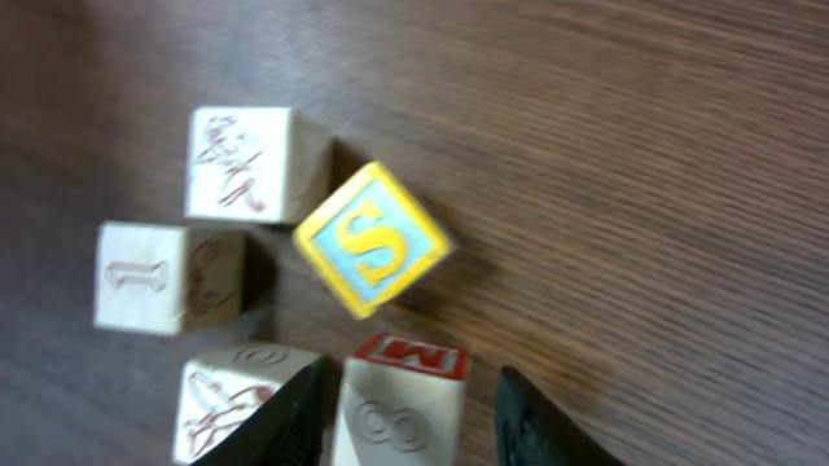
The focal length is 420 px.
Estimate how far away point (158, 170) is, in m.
0.152
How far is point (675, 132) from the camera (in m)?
0.121
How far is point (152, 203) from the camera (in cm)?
15.3
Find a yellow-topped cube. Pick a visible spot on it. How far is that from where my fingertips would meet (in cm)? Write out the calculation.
Where the fingertips would meet: pixel (409, 386), depth ~ 9.5 cm
Yellow-topped cube: pixel (369, 240), depth ~ 10.6 cm
Forward = object depth - fingertip depth = 10.6 - 9.5 = 1.1 cm
Right of the fingertips ~ -1.0 cm
Down from the fingertips ~ -3.3 cm
Straight-line distance = sqrt(forward**2 + right**2 + down**2) = sqrt(1.1**2 + (-1.0)**2 + (-3.3)**2) = 3.6 cm
